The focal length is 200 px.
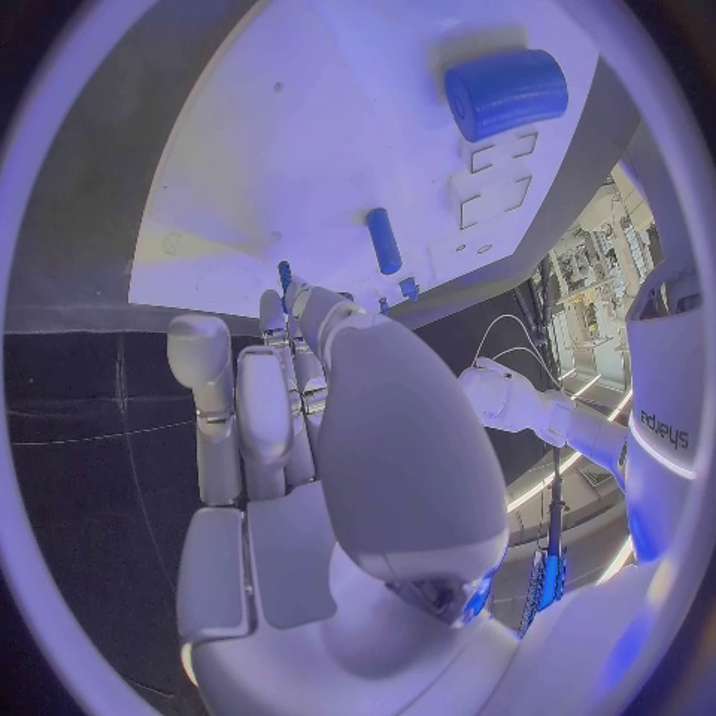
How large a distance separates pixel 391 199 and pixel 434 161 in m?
0.042

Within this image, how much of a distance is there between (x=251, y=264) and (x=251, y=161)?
0.092m

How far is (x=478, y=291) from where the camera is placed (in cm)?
50.5

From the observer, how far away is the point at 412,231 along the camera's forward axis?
18.4cm

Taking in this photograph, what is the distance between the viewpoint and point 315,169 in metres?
0.100

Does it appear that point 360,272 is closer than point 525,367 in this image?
Yes

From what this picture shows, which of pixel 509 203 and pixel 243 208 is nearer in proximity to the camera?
pixel 243 208

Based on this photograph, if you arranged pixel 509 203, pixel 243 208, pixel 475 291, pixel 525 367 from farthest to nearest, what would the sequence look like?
1. pixel 525 367
2. pixel 475 291
3. pixel 509 203
4. pixel 243 208

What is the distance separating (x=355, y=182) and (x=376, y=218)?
0.087ft

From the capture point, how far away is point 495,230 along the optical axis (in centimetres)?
20.2

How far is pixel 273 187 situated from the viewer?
102 mm

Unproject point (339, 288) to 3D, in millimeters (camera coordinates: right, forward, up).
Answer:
(-16, 266, 74)

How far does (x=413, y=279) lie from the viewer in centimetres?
27.5

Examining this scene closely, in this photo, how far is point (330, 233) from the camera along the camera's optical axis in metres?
0.159

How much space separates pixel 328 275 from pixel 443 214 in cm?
13.6

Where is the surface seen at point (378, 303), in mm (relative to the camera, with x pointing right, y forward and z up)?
(51, 369, 80)

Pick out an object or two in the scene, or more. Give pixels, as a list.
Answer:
- small blue peg (284, 275)

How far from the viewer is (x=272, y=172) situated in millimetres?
92
